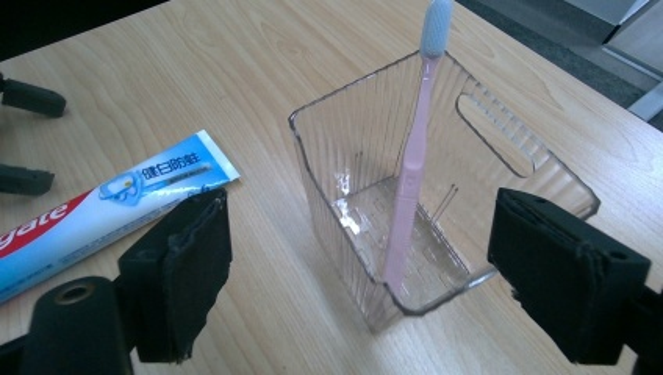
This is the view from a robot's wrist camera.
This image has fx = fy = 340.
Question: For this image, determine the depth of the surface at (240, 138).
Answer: 29.5 cm.

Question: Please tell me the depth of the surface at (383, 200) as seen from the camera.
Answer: 26.1 cm.

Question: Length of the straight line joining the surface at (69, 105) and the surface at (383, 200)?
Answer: 30.6 cm.

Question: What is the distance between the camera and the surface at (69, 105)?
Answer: 31.9 cm.

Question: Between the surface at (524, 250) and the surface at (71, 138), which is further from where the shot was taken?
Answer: The surface at (71, 138).

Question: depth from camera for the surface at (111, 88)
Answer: 32.9 cm.

